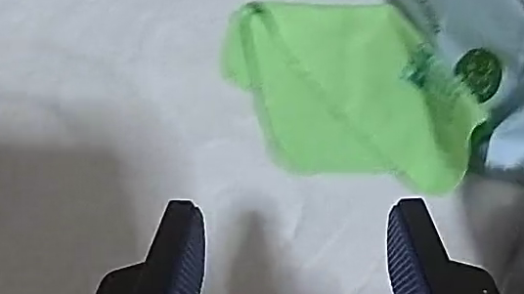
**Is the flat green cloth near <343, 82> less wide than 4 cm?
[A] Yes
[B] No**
[B] No

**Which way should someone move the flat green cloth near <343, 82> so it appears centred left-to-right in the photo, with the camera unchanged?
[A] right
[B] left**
[B] left

